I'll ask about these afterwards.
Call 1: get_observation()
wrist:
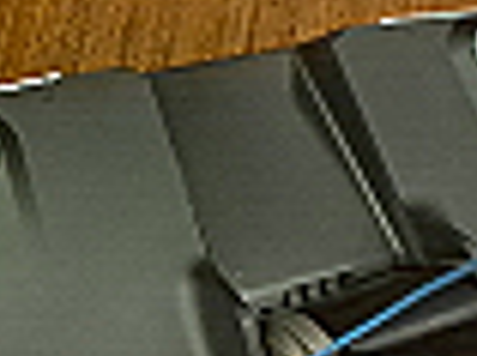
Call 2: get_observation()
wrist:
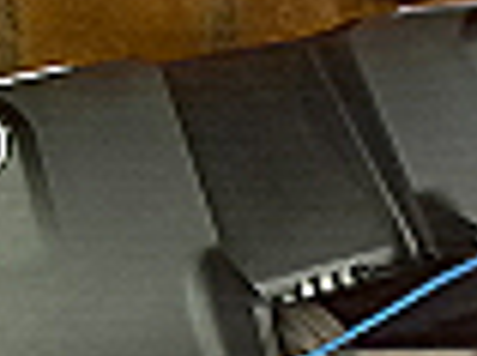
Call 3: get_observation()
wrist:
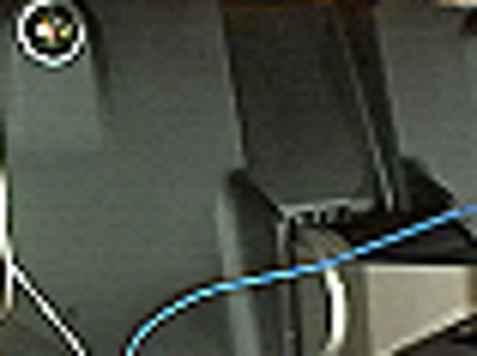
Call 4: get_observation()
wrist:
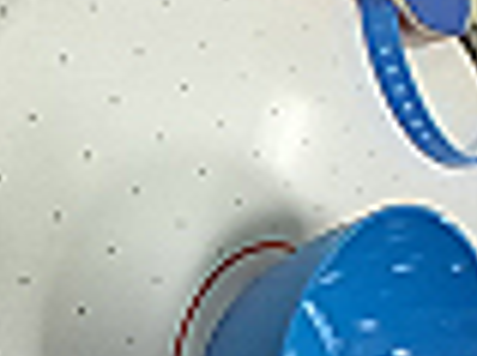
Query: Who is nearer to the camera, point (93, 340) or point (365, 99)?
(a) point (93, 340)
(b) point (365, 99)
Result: a
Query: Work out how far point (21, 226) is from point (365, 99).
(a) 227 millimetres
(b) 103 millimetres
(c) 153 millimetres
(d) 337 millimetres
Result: a
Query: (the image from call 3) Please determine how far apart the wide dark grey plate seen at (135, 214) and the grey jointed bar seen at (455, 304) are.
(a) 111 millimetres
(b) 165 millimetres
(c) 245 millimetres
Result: c
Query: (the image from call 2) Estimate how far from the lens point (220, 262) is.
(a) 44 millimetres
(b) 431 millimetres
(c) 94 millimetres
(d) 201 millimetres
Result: b
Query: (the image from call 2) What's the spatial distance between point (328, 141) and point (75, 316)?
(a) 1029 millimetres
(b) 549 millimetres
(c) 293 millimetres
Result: c
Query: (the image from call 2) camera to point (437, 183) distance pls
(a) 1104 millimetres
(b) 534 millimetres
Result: b
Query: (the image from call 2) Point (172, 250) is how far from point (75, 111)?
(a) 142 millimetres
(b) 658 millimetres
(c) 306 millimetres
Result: a
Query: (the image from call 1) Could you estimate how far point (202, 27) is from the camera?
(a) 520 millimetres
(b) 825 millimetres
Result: b
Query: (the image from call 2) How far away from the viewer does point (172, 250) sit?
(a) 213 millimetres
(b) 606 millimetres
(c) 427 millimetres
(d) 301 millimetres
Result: c
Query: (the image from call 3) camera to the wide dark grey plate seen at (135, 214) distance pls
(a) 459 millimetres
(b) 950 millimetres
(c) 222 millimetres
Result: a
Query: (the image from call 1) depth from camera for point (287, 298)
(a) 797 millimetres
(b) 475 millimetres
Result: b
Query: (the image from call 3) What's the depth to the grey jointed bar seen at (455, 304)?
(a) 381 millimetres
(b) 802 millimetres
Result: a
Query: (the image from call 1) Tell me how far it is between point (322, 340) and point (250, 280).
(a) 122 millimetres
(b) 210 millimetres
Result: a
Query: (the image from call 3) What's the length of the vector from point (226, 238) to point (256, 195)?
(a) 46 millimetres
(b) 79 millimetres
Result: a
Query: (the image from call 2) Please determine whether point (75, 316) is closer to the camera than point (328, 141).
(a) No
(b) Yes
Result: b
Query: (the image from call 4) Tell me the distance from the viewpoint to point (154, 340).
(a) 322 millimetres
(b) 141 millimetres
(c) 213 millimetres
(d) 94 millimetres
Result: c
